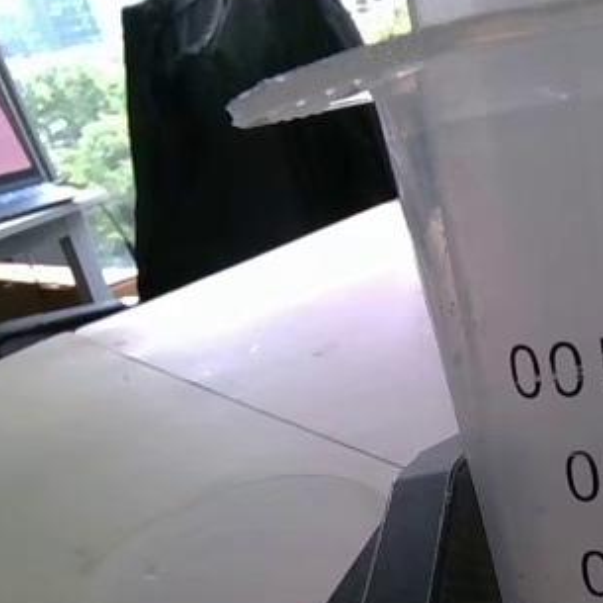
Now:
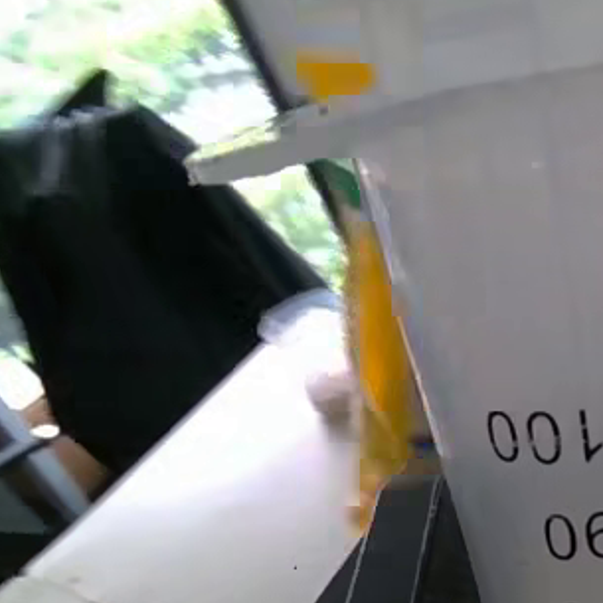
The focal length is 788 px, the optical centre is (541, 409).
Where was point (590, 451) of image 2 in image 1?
moved
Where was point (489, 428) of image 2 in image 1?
moved
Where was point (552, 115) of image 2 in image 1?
moved
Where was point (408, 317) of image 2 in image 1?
moved
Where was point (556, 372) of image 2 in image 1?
moved
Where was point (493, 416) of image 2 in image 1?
moved
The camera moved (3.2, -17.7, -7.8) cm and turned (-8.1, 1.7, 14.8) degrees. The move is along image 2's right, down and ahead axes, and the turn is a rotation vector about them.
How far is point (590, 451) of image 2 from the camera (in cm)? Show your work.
In image 1: it moved, so can't triangulate
Depth by eye ≈ 6.9 cm
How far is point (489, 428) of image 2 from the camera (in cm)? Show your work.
In image 1: it moved, so can't triangulate
Depth by eye ≈ 7.1 cm
